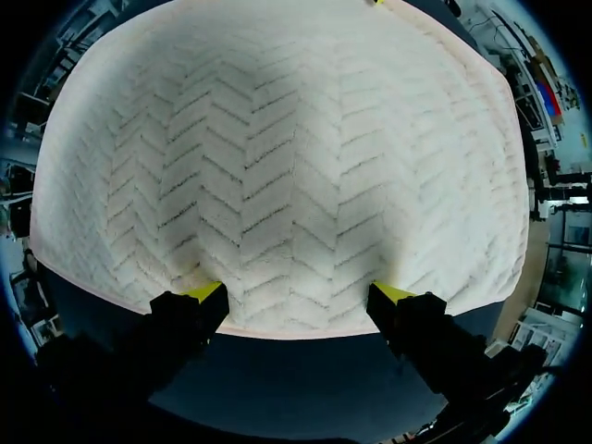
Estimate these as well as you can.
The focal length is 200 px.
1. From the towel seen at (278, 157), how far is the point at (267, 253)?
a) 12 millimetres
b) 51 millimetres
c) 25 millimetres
b
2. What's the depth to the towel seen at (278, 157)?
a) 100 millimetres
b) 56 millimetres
a
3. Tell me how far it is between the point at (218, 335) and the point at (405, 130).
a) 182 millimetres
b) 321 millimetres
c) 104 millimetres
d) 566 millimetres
a
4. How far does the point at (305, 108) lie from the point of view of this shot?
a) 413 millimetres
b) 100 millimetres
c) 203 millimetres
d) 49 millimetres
b
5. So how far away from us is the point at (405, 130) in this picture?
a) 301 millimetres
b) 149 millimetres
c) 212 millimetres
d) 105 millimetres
d
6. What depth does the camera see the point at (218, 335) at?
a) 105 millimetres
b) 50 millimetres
a
